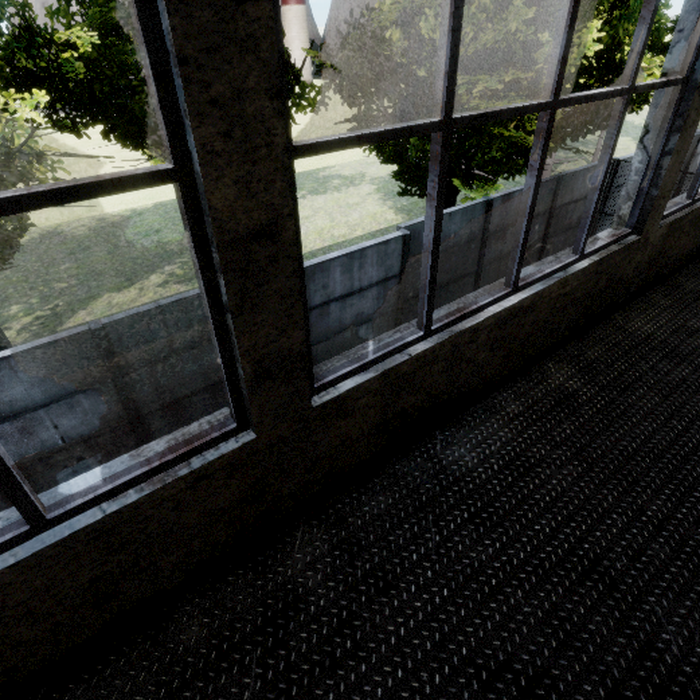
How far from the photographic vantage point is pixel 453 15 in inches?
71.2

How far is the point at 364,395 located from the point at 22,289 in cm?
1716

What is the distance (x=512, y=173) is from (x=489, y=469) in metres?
10.0

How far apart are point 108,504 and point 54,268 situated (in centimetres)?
1811

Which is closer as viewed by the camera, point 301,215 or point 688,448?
point 688,448

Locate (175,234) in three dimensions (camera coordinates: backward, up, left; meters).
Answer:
(-18.72, 5.19, 7.78)

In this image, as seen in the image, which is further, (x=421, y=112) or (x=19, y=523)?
(x=421, y=112)

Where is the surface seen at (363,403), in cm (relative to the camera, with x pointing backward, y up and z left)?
(-268, -32, -8)

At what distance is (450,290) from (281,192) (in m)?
9.76

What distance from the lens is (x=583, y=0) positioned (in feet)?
32.3

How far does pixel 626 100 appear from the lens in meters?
2.97

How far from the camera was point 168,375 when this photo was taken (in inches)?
284

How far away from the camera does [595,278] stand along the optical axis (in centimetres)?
395

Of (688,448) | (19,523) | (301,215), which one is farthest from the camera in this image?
(301,215)

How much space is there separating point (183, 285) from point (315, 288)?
28.7ft

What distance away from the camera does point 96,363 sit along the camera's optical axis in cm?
635

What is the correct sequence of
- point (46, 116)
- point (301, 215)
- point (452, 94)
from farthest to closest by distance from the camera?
point (301, 215)
point (46, 116)
point (452, 94)

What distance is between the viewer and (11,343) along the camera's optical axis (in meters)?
12.3

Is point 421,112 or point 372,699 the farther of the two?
point 421,112

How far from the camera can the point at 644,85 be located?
301 centimetres

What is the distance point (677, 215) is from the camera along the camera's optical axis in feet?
15.0

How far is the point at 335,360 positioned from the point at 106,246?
18.8 m

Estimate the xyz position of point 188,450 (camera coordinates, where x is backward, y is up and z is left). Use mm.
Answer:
(-2106, -482, 785)
